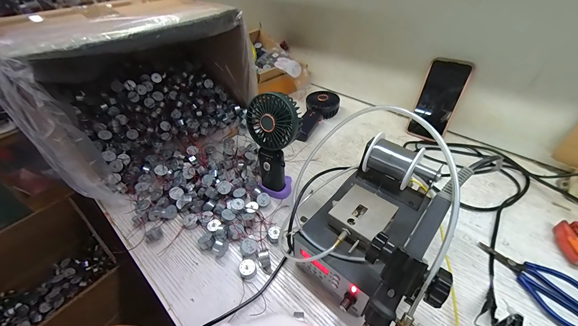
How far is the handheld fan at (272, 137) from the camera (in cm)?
41.6
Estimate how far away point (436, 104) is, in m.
0.531
